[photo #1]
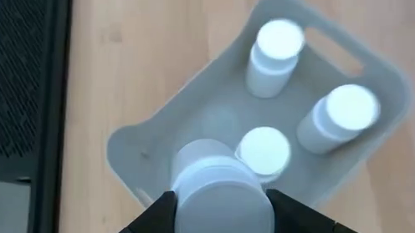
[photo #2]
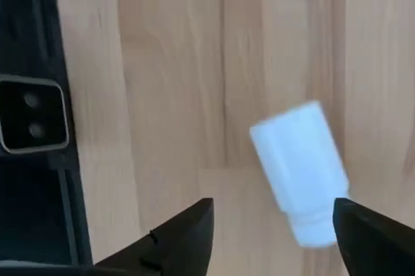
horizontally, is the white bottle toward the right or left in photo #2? Right
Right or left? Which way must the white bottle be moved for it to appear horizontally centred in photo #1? Left
